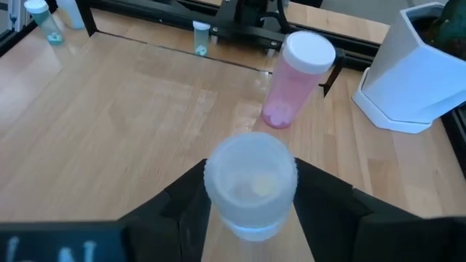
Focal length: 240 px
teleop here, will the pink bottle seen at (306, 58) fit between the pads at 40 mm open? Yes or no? Yes
